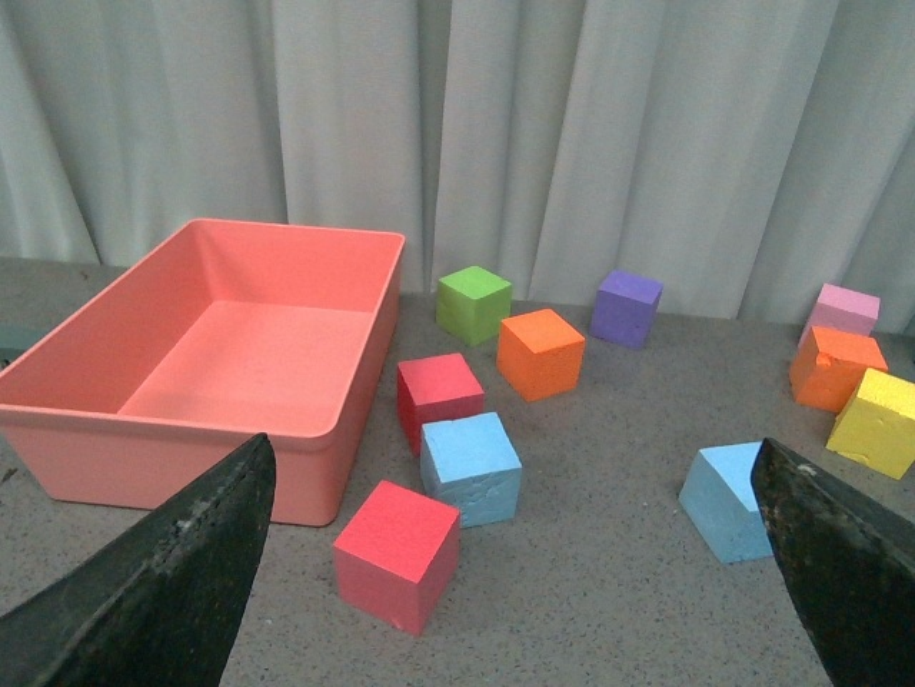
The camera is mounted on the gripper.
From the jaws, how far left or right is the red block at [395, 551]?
5cm to the left
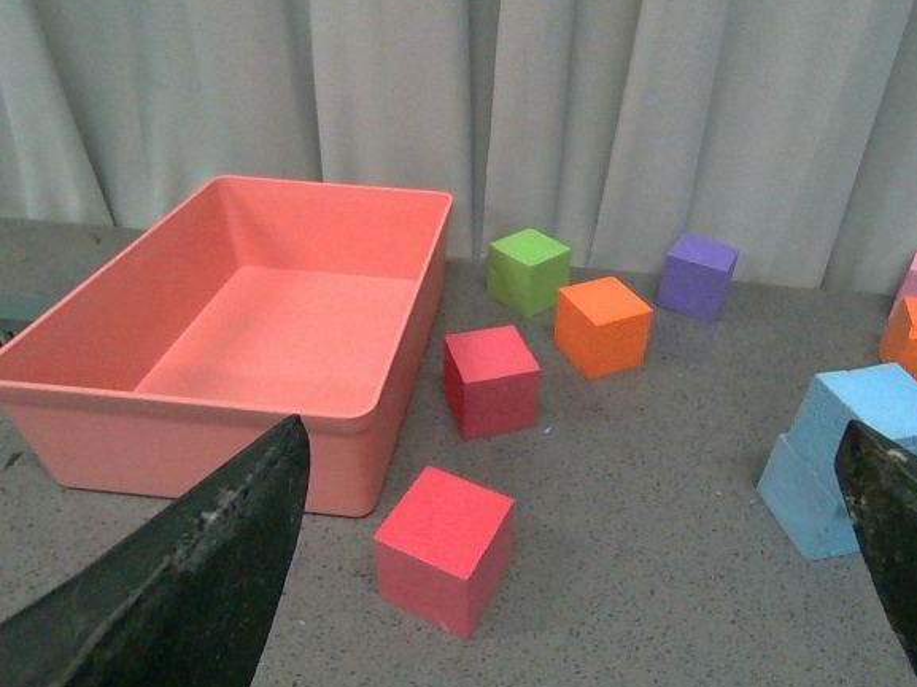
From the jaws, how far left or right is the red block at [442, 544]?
5cm to the left
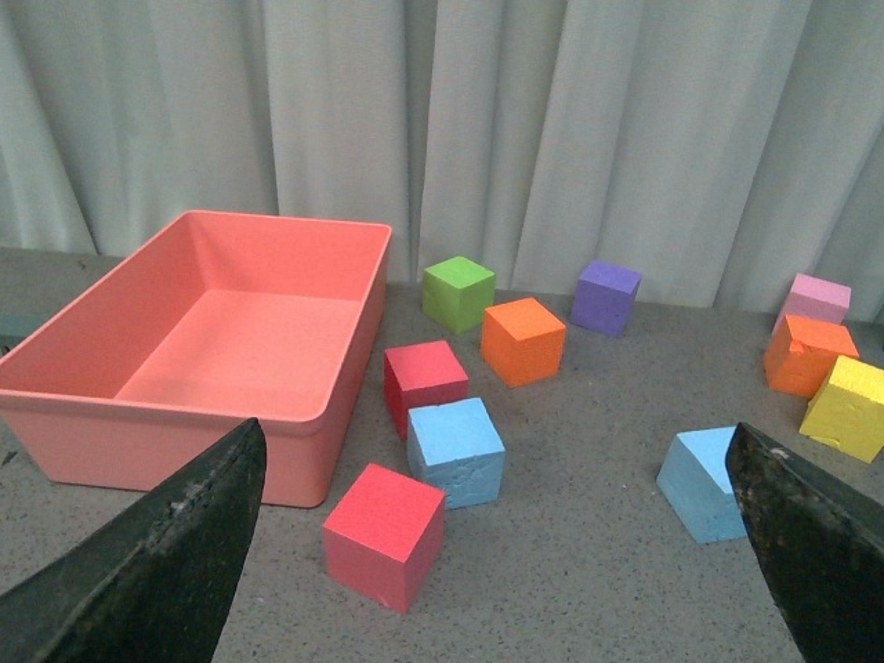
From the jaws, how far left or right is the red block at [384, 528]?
5cm to the left
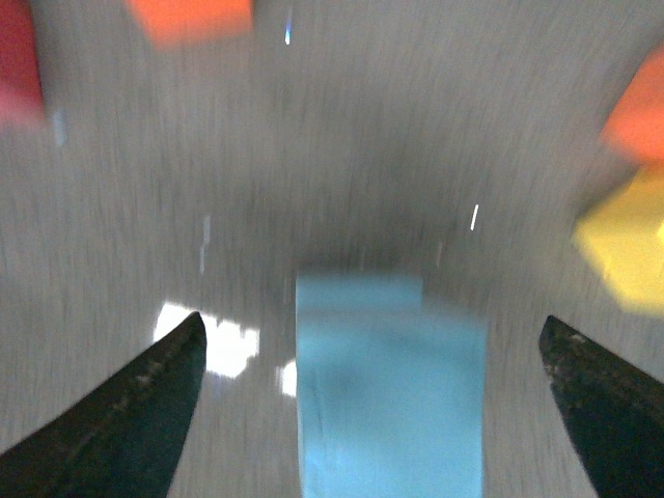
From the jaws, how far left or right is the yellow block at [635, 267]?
16cm to the right
